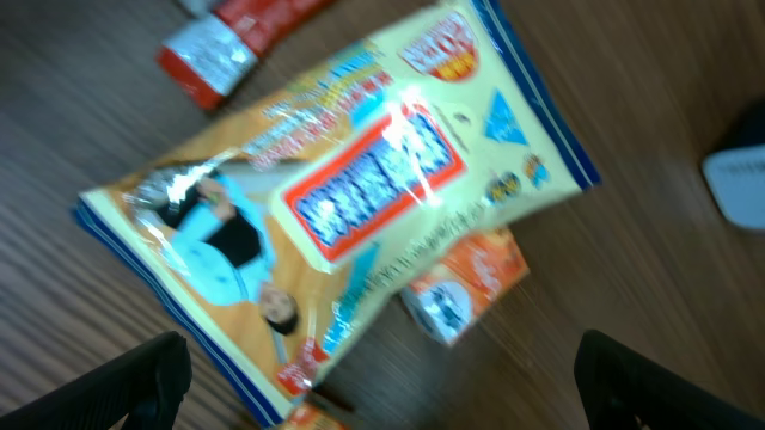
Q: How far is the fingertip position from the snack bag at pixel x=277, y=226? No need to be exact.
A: 0.10 m.
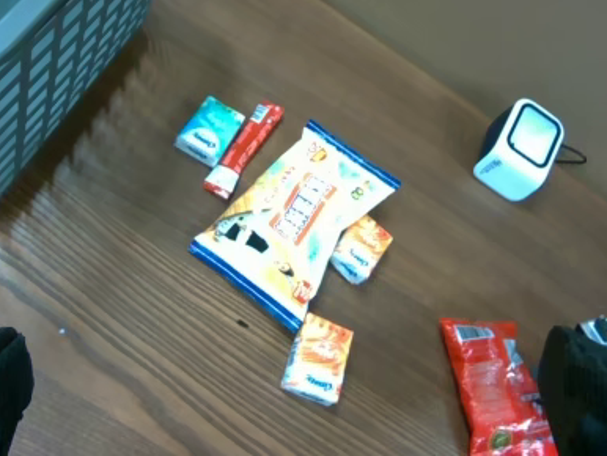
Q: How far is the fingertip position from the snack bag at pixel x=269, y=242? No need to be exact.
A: 0.44 m.
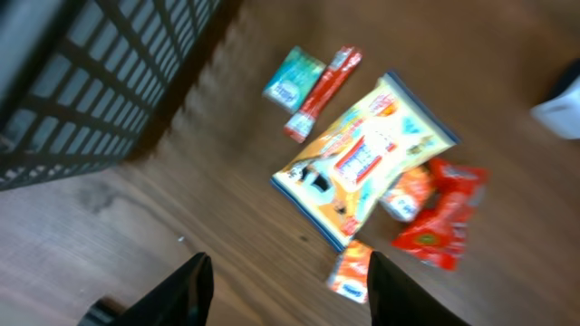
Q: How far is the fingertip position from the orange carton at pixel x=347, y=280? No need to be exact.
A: 0.33 m.
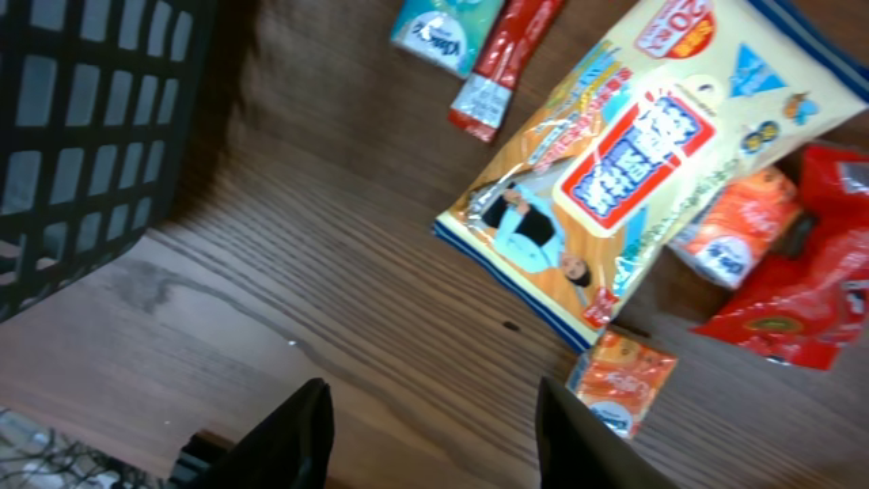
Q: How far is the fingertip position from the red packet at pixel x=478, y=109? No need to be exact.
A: 0.23 m.
